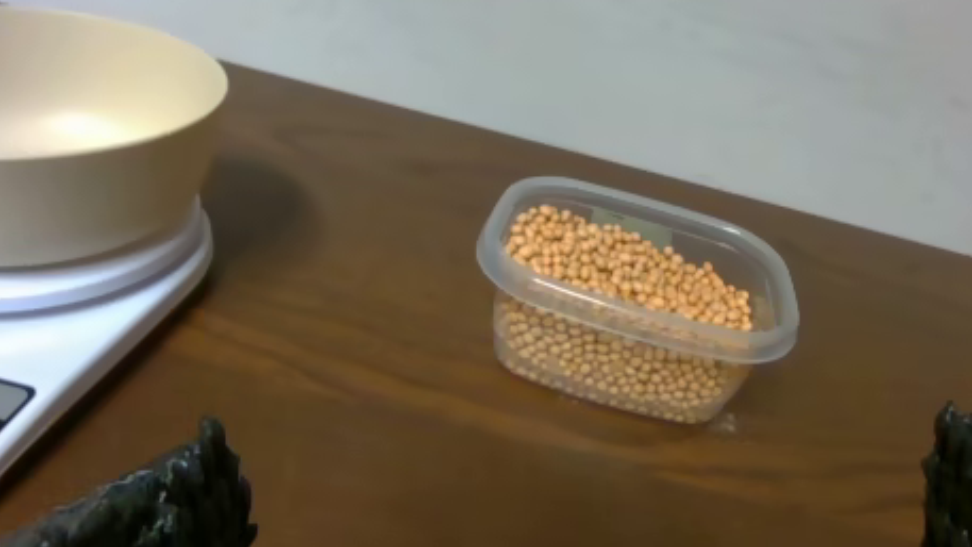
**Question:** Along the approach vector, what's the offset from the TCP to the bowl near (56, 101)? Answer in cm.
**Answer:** 28.5 cm from the fingertips.

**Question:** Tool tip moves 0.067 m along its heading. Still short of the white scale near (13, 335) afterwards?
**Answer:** yes

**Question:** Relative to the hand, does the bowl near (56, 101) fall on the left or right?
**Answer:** Left, as far as I can tell.

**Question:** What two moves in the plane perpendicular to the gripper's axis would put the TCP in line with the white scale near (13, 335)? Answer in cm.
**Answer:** It's 22.8 cm to the left and 7.7 cm down in the gripper's frame.

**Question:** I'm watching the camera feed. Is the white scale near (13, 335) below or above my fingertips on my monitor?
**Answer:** In the image, the white scale near (13, 335) is above the fingertips.

